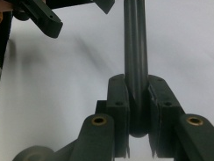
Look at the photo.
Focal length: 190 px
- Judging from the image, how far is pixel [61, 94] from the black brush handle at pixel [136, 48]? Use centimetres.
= 18.3
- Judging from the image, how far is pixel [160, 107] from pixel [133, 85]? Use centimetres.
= 1.9
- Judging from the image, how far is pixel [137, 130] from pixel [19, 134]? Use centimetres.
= 17.0
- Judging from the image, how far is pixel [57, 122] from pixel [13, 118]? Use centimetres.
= 5.5
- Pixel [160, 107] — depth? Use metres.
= 0.071
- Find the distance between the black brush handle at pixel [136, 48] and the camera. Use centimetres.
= 8.7
